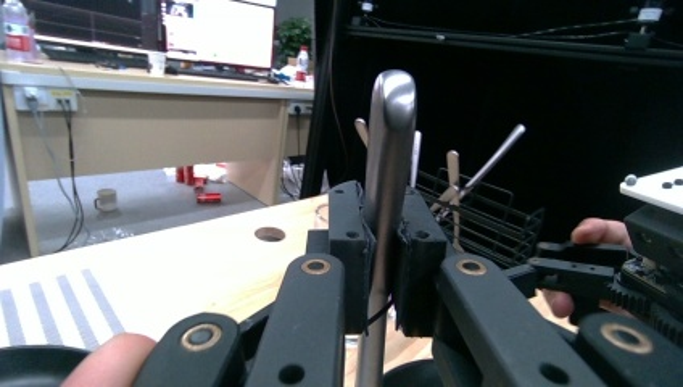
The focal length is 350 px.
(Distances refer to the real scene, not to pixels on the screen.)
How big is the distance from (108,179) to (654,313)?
2555 millimetres

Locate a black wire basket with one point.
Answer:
[492, 218]

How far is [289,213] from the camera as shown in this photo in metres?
0.634

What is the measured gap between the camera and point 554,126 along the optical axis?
107.1 cm

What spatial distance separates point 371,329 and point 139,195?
2.268 meters

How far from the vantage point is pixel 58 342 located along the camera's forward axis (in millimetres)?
310

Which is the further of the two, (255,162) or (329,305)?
(255,162)

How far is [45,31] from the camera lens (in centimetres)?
145.6

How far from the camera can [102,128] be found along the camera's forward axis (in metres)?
1.370

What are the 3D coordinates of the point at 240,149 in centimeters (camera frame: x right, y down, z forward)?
(-52.9, -23.3, 187.1)

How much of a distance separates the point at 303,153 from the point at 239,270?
1.768 meters

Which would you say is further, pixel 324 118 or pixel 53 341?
pixel 324 118

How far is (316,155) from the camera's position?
1691 mm

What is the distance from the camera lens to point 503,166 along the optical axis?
1206mm

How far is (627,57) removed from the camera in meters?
0.905

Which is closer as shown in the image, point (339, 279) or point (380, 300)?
point (339, 279)

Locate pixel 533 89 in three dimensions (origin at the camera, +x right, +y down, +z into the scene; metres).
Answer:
(0.615, -0.326, 1.095)

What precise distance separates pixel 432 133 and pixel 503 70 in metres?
0.335
